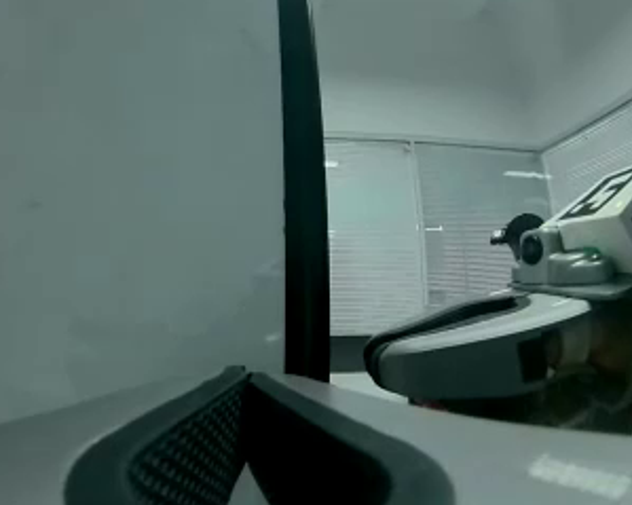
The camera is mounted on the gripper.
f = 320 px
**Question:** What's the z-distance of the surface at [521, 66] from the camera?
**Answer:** It's about 2.7 m away.

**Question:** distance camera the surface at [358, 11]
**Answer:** Roughly 2.4 m from the viewpoint.

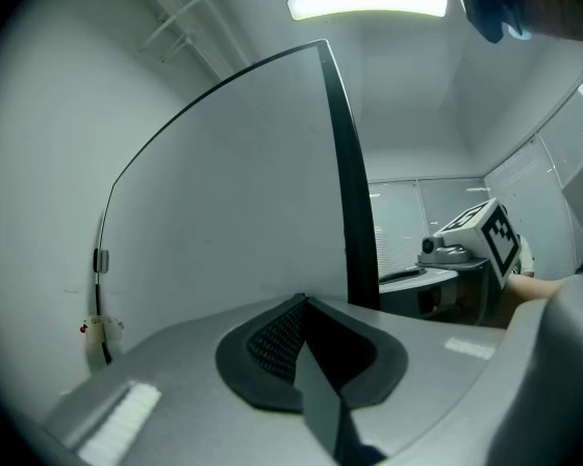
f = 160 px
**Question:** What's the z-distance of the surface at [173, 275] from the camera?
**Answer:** It's about 0.2 m away.

